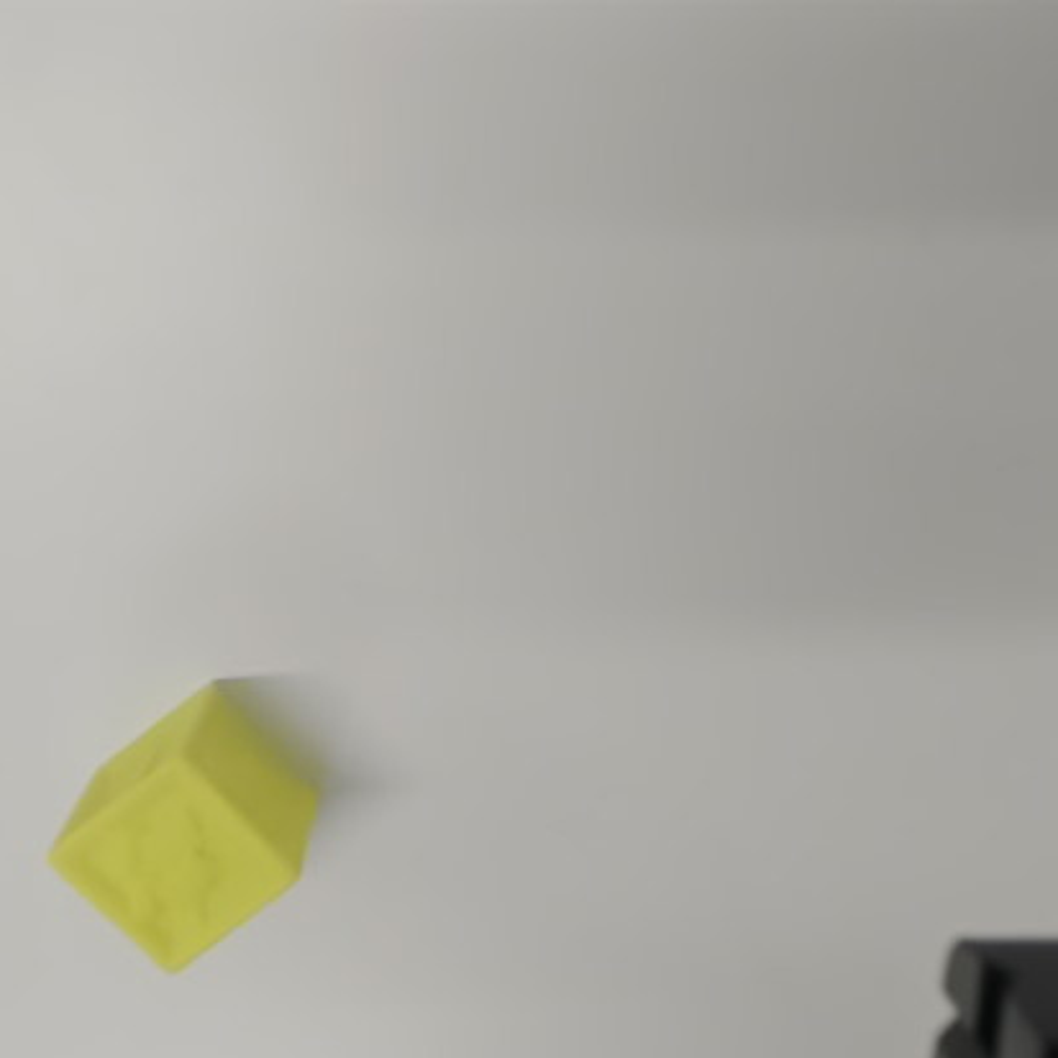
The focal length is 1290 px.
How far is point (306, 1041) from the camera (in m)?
0.475
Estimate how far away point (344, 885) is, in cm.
45.0
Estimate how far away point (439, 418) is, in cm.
38.9
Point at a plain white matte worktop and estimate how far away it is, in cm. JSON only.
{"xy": [680, 385], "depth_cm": 38.4}
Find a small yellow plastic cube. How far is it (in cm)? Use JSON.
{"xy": [190, 828], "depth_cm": 38.3}
